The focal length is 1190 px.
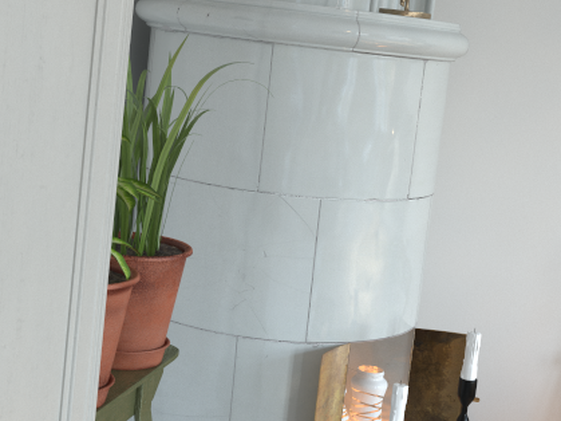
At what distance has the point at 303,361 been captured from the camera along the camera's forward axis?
2.57 meters

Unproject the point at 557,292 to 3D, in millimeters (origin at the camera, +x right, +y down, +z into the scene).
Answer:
(739, 220, 3139)

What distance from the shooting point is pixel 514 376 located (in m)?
3.20

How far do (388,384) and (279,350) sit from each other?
422 millimetres

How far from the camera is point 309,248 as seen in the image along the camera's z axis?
2.52 meters

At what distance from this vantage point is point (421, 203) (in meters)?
2.68

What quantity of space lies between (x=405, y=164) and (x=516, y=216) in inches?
26.1

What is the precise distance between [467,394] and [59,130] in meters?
1.80

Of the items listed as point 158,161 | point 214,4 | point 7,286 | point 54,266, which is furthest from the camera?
point 214,4

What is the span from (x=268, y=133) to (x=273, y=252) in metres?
0.25

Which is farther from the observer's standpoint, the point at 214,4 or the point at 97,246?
the point at 214,4

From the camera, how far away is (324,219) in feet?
8.26

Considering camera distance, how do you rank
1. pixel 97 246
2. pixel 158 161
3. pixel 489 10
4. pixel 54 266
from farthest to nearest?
pixel 489 10, pixel 158 161, pixel 97 246, pixel 54 266

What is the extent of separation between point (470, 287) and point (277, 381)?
0.83 m

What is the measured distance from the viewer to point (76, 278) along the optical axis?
2.90 feet

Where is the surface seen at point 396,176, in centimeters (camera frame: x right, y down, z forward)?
(26, -7, 258)

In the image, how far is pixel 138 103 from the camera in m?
1.71

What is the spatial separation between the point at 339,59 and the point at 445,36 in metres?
0.26

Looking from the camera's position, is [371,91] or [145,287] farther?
[371,91]

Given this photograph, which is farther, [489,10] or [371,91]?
[489,10]

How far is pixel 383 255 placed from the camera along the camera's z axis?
2603 millimetres

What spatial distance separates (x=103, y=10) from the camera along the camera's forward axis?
2.82ft

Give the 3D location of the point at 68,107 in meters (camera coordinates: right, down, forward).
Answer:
(-0.15, -0.07, 0.83)
